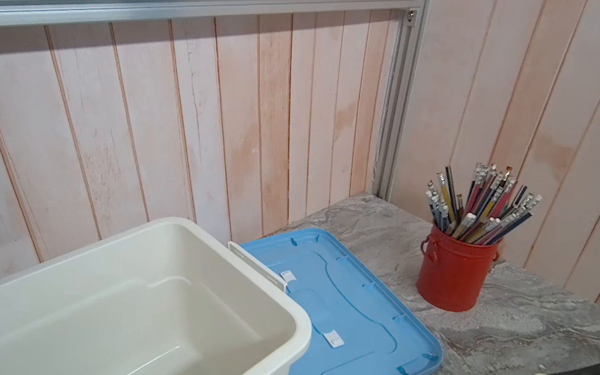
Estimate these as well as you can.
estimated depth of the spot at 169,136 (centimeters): 54.0
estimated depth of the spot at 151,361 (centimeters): 44.3
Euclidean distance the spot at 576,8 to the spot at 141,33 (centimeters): 62.6
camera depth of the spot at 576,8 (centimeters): 63.8
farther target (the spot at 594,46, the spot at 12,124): spot at 594,46
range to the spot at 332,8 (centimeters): 62.4
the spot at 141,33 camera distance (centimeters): 48.1
